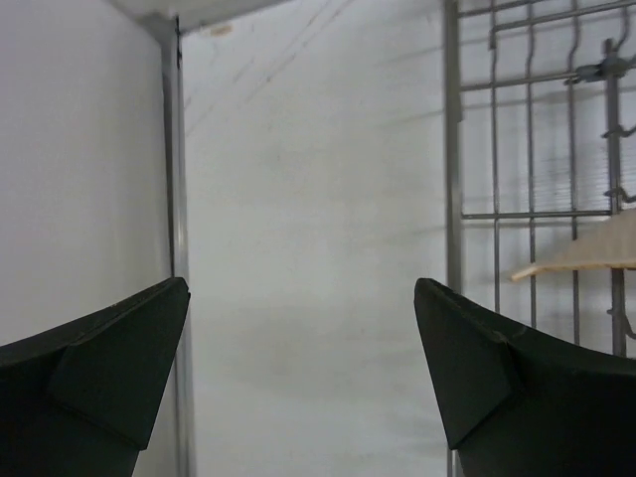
- Compare the spot at (267,396) with the rack wall @ (452,150): which one is closer to the camera?
- The rack wall @ (452,150).
- Determine whether the spot at (168,211) is positioned farther from the camera than the spot at (329,278).
- Yes.
- Please tell me the depth of the metal strip @ (176,198) as seen from the camera.
- Around 526 millimetres.
- What's the as-the-crow-flies distance from the rack wall @ (452,150) to the spot at (329,278)?
- Around 171 millimetres.
- The spot at (433,377) and the spot at (26,440): which of them is farther from the lens?
- The spot at (433,377).
- For this image, determine the depth of the spot at (24,46).
- Around 381 millimetres.
- i need the depth for the spot at (226,452)
- Around 435 millimetres.
